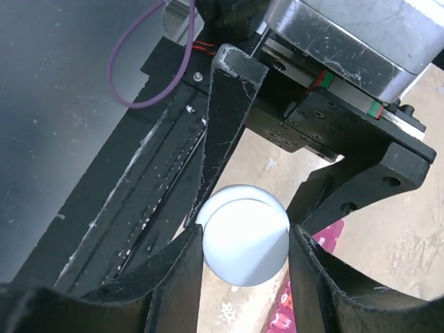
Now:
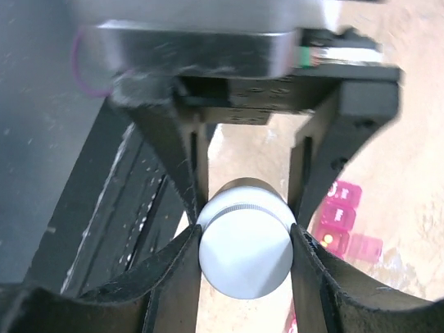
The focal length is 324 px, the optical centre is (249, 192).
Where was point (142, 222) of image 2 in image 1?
[146, 222]
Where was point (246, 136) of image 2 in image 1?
[250, 160]
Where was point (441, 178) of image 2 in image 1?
[412, 223]
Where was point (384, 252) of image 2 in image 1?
hidden
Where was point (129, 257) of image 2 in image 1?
[128, 252]
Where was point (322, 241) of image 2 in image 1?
hidden
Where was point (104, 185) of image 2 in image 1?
[116, 184]
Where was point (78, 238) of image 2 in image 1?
[84, 227]
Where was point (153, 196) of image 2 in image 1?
[159, 200]
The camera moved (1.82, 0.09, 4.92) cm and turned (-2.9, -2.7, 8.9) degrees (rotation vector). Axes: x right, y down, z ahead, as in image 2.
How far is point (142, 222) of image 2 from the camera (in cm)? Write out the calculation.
Same point in image 1: (146, 222)
Lens distortion: small
With the camera's turn undone = (146, 222) rotated by (2.9, 2.7, -8.9) degrees = (167, 219)
Shift in x = 167 − 142 = 25 px
Pixels from centre = 167 − 249 = -82 px
Depth = (focal length × move right − pixels from centre × move ahead) ÷ shift = (324 × 1.82 − (-82) × 4.92) ÷ 25 = (589.68 − (-403.44)) ÷ 25 = 993.12 ÷ 25 = 39.7 cm
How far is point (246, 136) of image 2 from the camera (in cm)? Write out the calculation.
Same point in image 1: (250, 160)
Lens distortion: small
With the camera's turn undone = (250, 160) rotated by (2.9, 2.7, -8.9) degrees = (259, 142)
Shift in x = 259 − 246 = 13 px
Pixels from centre = 259 − 249 = 10 px
Depth = (focal length × move right − pixels from centre × move ahead) ÷ shift = (324 × 1.82 − 10 × 4.92) ÷ 13 = (589.68 − 49.2) ÷ 13 = 540.48 ÷ 13 = 41.6 cm
